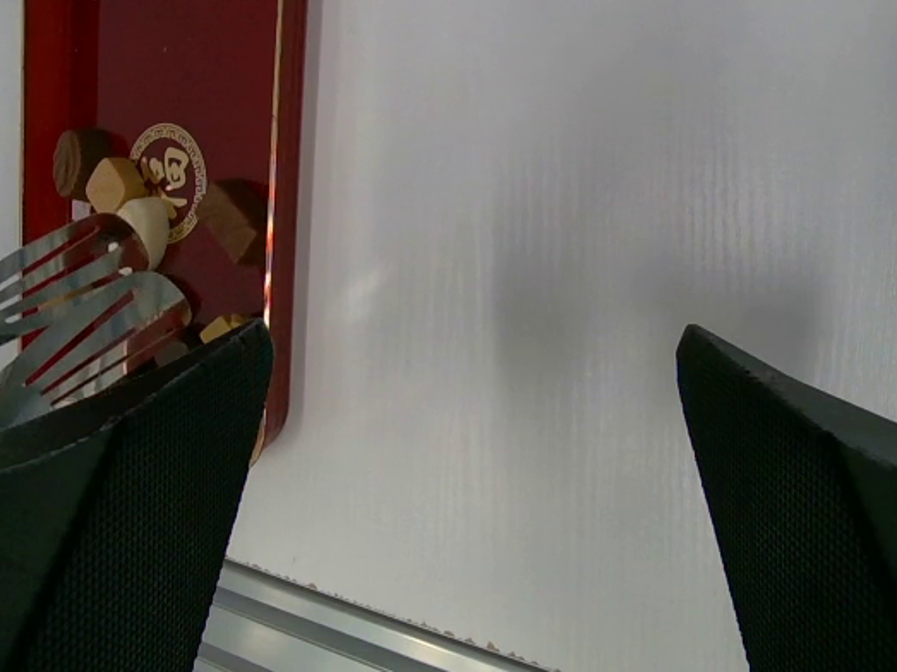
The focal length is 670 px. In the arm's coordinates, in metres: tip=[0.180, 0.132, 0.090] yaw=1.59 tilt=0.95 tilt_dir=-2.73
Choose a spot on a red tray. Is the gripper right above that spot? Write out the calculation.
Red tray: at (167, 2)
Spot straight below the gripper: (591, 309)
Error right in the picture ≈ -0.198 m
Error up in the picture ≈ 0.130 m
Picture right, in the arm's axes = (cos(yaw), sin(yaw)) = (cos(1.59), sin(1.59)) = (-0.019, 1.000)
Picture up, in the arm's axes = (-sin(yaw), cos(yaw)) = (-1.000, -0.019)
Move = error right × picture right + error up × picture up = -0.198 × (-0.019, 1.000) + 0.130 × (-1.000, -0.019) = (-0.126, -0.200) m
Target = tip + move = (0.180, 0.132) + (-0.126, -0.200) = (0.054, -0.068) m
Distance to move = √((-0.126)² + (-0.200)²) = 0.236 m
Lined up (within 0.02 m)? 0.236 ≥ 0.02, so no
